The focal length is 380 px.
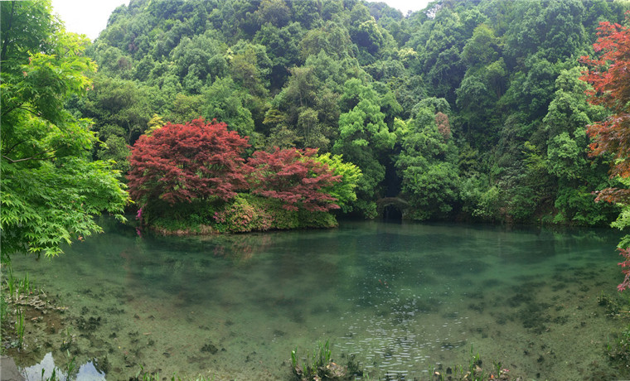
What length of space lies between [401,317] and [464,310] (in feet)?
4.62

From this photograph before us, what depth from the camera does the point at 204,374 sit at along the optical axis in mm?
4781

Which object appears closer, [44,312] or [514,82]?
[44,312]

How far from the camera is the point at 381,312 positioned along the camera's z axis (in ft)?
24.1

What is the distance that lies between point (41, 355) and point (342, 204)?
63.6 ft

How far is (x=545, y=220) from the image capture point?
80.7 feet

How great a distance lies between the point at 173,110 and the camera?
95.8 feet

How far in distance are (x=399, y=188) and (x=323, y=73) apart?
11.2 m

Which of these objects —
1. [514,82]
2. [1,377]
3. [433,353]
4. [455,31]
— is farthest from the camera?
[455,31]

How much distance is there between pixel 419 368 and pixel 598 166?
2346cm

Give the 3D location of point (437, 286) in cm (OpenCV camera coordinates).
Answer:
(301, 236, 939)

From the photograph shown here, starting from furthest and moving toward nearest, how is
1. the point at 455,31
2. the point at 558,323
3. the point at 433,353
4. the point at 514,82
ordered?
the point at 455,31 → the point at 514,82 → the point at 558,323 → the point at 433,353

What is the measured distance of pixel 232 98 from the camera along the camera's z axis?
2691 cm

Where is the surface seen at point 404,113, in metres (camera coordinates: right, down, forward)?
(7.71, -6.63, 32.97)

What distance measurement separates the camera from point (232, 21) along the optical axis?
3803 cm

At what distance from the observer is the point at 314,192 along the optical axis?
68.9 feet

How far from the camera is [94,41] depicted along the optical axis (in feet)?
151

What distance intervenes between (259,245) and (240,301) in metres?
7.34

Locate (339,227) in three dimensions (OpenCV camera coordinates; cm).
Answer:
(143, 216, 2231)

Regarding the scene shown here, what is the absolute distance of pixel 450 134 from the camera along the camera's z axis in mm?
29719

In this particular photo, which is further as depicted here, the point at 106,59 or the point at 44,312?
the point at 106,59

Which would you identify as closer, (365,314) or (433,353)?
(433,353)

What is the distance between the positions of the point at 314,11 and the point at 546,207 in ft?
89.4
